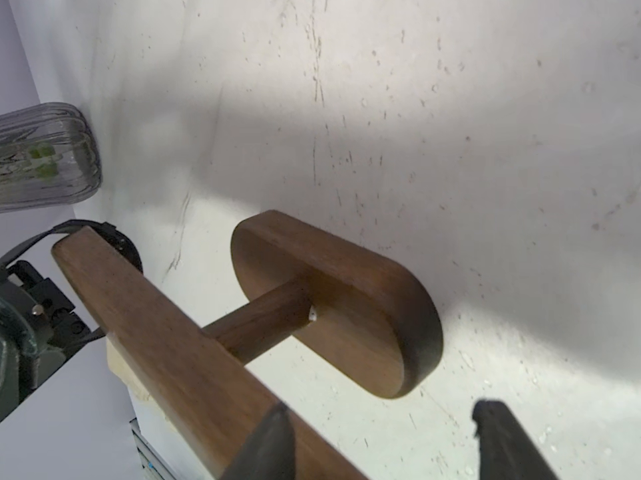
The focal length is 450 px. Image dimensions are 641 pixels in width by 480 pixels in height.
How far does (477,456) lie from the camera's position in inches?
7.08

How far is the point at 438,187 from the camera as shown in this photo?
0.151 meters

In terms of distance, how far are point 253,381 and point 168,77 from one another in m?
0.232

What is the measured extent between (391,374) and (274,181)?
0.107 meters

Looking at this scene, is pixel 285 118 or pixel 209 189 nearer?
pixel 285 118

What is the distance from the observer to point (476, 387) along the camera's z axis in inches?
6.60

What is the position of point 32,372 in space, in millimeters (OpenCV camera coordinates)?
(-153, 64, 281)

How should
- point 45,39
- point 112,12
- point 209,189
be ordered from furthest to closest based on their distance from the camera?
point 45,39
point 112,12
point 209,189

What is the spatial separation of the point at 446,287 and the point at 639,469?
7.4 centimetres

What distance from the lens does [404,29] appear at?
14.0 centimetres

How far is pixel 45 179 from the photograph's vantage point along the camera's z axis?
48.3 cm

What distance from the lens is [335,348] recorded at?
0.674 feet

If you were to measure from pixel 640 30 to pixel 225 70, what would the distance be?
0.199 metres

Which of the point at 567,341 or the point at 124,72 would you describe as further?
the point at 124,72

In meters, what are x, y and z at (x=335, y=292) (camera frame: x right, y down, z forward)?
(0.008, 0.019, 0.188)

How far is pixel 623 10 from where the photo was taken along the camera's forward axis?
9.0 centimetres

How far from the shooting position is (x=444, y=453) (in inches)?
7.68

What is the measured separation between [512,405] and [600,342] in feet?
0.146

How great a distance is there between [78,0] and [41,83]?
0.900 ft

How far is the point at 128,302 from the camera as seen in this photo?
0.185 metres

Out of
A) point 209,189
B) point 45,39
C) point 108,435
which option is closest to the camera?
point 209,189

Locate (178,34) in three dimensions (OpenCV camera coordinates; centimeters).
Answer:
(-8.5, -11.7, 27.2)
